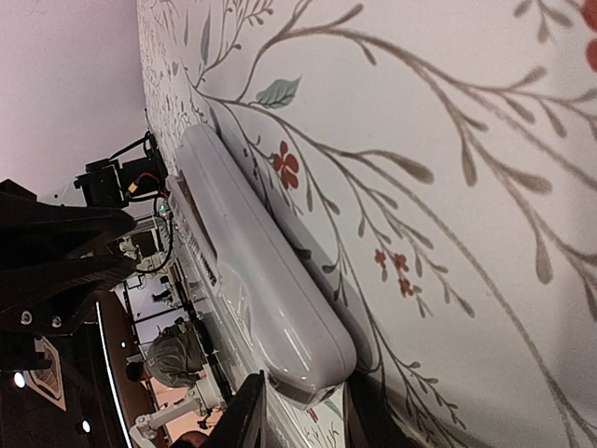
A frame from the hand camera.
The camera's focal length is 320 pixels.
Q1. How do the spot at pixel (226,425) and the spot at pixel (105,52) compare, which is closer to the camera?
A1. spot at pixel (226,425)

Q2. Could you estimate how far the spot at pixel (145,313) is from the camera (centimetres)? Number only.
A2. 363

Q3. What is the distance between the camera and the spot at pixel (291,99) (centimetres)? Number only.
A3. 8

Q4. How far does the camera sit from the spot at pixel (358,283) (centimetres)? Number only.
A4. 8

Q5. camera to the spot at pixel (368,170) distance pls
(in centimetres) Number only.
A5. 6

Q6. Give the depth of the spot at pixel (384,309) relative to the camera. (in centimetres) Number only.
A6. 7

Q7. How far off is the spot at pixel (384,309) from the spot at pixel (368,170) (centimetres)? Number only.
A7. 3

